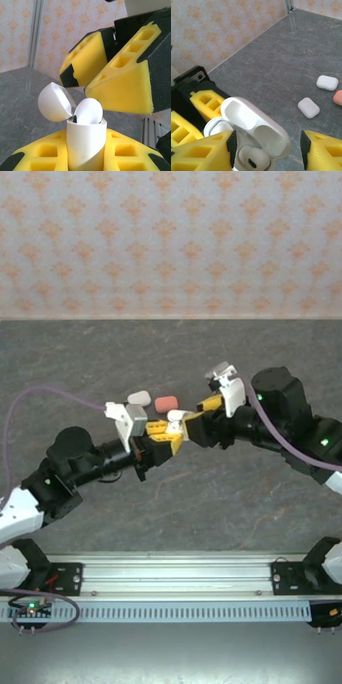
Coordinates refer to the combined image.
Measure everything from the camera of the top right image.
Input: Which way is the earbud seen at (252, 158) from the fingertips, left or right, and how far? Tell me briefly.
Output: 0.4 inches to the left to line up with the earbud seen at (252, 158).
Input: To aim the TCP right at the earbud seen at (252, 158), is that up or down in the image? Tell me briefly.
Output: It's down.
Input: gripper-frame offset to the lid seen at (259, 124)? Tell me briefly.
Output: Head 0.2 inches to the left, 0.2 inches up and 0.3 inches forward.
